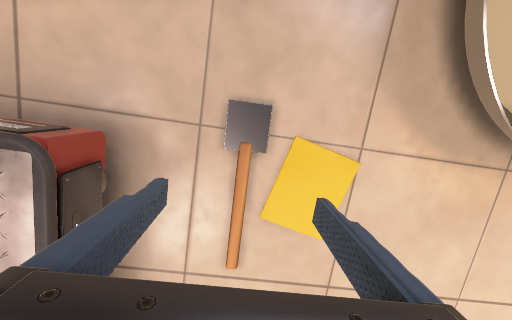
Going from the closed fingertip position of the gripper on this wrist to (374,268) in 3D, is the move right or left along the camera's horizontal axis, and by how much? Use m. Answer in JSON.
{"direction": "right", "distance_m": 0.071}

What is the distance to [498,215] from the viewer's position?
0.561 metres

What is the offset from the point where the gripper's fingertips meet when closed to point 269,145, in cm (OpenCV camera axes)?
(4.0, -6.7, 29.3)

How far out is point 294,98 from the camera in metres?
0.480

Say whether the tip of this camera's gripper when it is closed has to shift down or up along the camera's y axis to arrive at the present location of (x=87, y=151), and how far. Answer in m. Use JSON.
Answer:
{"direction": "up", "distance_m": 0.050}

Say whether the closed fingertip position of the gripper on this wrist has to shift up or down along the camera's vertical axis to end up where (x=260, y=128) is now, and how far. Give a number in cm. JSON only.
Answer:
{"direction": "up", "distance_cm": 10.0}

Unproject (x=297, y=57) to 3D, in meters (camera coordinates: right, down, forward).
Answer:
(0.082, -0.204, 0.464)

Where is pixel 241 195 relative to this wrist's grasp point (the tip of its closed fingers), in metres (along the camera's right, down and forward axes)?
(-0.020, 0.040, 0.298)

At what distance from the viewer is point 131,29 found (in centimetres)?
43.9

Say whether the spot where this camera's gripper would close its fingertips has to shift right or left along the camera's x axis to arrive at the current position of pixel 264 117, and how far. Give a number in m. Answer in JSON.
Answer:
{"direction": "right", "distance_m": 0.029}

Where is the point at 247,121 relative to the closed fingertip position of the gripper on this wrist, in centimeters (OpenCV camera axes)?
(-0.6, -11.4, 26.9)

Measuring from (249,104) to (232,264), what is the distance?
35.9 cm

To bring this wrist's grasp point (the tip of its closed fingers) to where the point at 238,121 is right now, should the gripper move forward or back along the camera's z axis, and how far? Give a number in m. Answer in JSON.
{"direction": "forward", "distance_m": 0.268}

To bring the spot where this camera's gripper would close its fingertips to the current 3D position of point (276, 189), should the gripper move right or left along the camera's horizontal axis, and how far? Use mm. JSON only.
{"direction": "right", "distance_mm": 56}

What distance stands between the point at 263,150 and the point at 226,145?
0.254ft

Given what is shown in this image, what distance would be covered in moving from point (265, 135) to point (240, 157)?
0.226ft

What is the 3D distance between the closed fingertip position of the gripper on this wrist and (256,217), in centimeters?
33.9

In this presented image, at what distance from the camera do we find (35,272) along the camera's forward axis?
0.216 feet

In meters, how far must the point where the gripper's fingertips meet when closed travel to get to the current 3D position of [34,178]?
0.287

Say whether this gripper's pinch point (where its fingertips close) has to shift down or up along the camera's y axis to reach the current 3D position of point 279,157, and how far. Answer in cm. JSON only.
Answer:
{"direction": "up", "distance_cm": 4.1}
